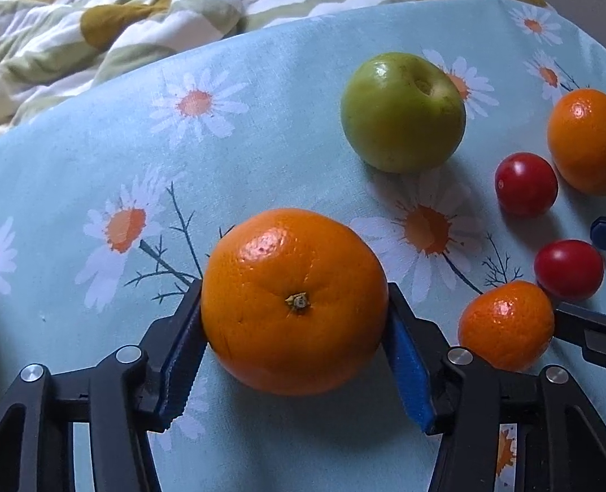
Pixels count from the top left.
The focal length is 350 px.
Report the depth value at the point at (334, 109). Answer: It's about 6.5 inches away.
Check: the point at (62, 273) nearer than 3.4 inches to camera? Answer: no
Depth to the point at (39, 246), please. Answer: I'd say 5.4 inches.
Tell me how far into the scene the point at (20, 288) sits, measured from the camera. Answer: 5.1 inches or so.
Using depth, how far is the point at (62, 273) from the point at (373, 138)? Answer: Roughly 5.8 inches in a straight line.
